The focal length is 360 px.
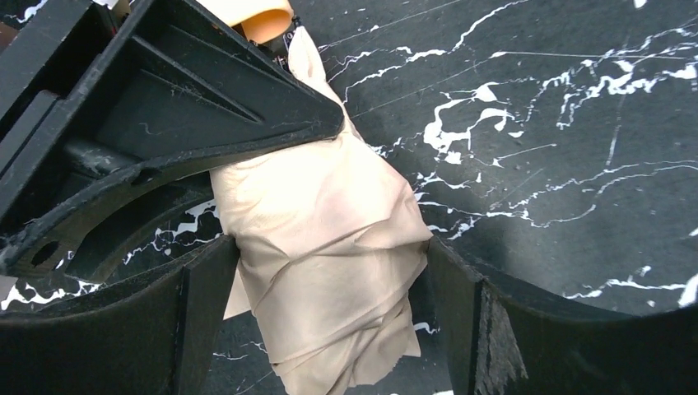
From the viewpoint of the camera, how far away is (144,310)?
78 mm

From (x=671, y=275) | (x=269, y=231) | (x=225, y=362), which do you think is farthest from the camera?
(x=225, y=362)

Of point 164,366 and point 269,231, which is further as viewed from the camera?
point 269,231

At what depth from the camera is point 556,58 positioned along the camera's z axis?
16.4cm

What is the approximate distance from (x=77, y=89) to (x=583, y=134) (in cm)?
19.3

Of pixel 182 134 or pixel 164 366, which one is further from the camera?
pixel 182 134

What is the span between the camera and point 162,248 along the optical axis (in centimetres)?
21.6

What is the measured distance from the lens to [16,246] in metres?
0.087

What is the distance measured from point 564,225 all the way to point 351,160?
10.4 cm

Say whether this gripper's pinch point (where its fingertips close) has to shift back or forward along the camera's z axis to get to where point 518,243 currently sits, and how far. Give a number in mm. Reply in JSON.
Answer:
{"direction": "forward", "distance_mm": 19}

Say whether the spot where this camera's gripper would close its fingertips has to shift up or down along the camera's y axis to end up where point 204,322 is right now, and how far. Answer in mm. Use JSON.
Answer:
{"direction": "down", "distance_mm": 21}

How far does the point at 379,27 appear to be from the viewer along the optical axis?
7.25 inches

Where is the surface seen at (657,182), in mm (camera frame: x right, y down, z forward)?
(135, -8, 154)

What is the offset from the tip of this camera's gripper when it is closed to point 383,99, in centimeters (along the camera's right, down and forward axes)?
(2.5, -7.0, 3.4)

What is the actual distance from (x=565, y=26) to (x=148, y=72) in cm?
17.7

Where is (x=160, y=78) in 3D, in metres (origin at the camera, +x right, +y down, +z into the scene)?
(-0.064, -0.041, 0.120)

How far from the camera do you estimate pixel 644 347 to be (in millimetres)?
44

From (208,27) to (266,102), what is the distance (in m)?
0.031

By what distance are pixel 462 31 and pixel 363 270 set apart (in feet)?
0.416

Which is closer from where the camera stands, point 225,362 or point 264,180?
point 264,180

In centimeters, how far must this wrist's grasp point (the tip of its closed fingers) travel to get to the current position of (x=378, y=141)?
6.4

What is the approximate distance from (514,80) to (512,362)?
0.140 metres

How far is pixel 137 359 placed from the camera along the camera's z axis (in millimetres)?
75

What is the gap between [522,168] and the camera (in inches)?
6.60

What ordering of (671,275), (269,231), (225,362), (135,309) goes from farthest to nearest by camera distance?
(225,362) > (671,275) > (269,231) > (135,309)

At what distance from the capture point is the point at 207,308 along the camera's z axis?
113 mm

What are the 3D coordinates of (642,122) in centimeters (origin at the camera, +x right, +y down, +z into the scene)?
(12.9, -3.5, 15.6)
